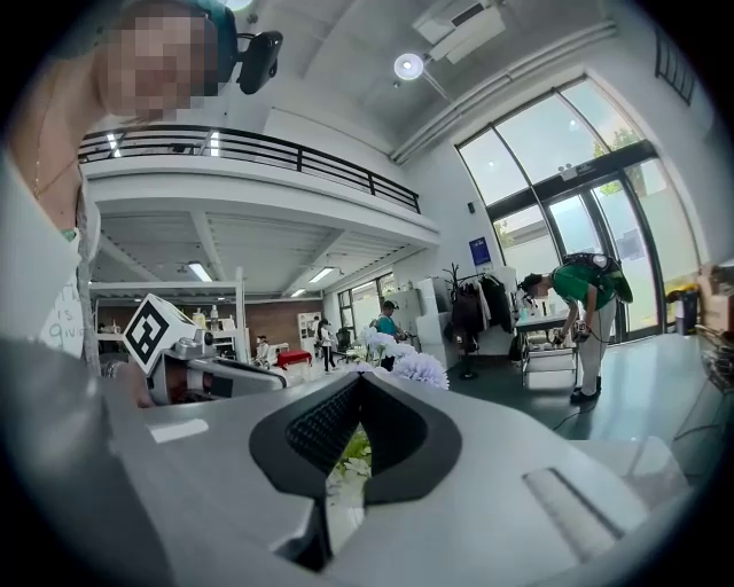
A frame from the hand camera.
Between pixel (449, 212) and pixel (274, 235), the nearer to the camera turns out to be pixel (274, 235).
The photo places pixel (501, 240) at a depth of 255 cm.
Seen from the camera, pixel (262, 147) lies at a depth of 180 cm.
The z-distance from the camera to pixel (369, 204) is 226 cm.
In camera coordinates, pixel (515, 313) has a depth of 197 cm.
From the lens, pixel (377, 310) is about 502 cm away.
The distance separating pixel (377, 310) and pixel (515, 313) is roughly 351 cm.
